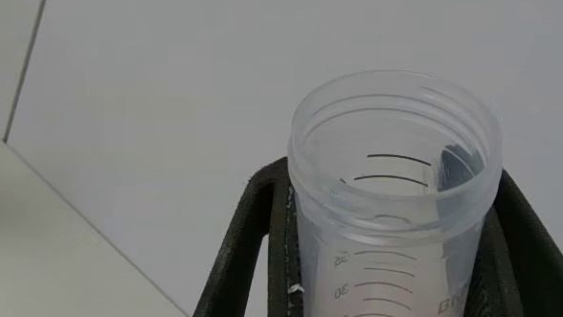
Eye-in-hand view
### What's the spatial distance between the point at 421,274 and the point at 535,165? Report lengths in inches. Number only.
8.7

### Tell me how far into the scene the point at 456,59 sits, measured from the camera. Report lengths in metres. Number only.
0.298

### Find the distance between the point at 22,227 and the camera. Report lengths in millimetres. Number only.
451

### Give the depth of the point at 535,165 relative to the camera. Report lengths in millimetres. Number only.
292

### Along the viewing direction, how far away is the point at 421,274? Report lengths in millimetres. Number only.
97

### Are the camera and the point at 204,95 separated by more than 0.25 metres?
yes

